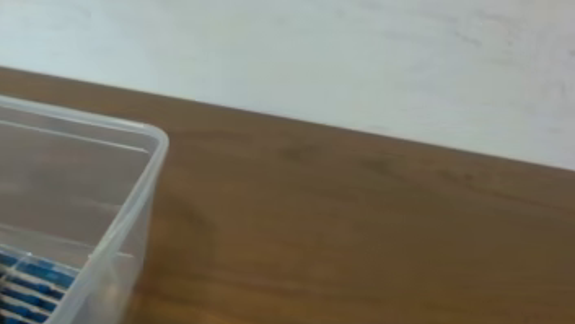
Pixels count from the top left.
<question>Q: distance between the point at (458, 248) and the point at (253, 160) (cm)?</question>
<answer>Approximately 20.3 cm.</answer>
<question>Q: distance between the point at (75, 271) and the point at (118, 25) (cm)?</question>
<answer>Approximately 32.1 cm.</answer>
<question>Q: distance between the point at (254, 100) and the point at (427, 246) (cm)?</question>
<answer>Approximately 24.8 cm.</answer>
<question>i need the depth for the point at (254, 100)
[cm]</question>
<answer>Approximately 58.5 cm.</answer>
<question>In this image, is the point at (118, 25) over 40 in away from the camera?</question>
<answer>No.</answer>
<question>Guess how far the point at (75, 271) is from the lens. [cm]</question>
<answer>Approximately 31.8 cm.</answer>
